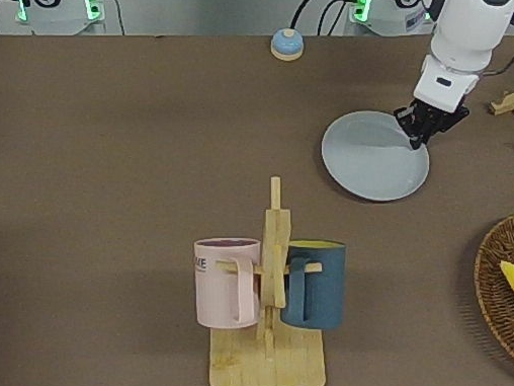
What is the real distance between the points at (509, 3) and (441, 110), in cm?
20.9
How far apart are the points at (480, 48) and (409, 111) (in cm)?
18.1
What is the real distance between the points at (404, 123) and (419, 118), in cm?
2.6
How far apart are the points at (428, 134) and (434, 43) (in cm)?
20.2
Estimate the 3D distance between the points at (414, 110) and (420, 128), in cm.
5.1
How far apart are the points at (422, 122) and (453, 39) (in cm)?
19.5
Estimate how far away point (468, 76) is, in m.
0.897
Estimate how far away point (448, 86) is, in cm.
89.3
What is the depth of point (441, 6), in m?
0.885
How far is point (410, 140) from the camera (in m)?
1.077
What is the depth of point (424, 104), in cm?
97.7
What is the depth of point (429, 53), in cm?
92.0
